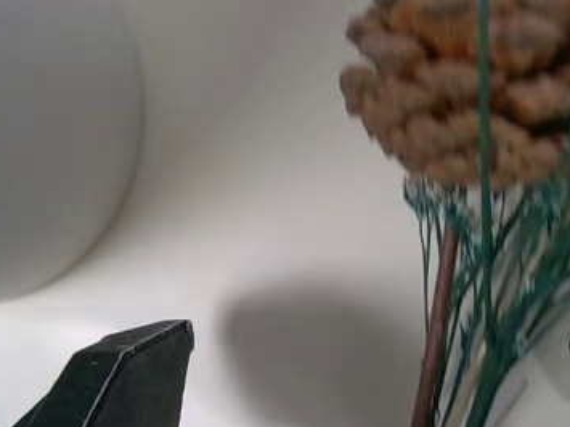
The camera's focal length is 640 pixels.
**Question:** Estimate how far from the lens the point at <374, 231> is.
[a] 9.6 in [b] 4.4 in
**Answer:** b

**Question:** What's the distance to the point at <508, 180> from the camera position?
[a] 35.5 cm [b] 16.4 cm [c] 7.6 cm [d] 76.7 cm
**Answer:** c

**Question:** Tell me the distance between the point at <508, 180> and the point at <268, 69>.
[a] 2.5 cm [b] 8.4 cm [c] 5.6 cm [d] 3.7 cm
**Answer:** c

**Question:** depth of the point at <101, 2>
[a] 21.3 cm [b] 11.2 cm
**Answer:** b

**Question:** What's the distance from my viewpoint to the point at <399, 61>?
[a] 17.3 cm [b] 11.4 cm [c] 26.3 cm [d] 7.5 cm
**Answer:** d

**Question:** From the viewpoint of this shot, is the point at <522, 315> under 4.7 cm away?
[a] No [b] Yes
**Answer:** a

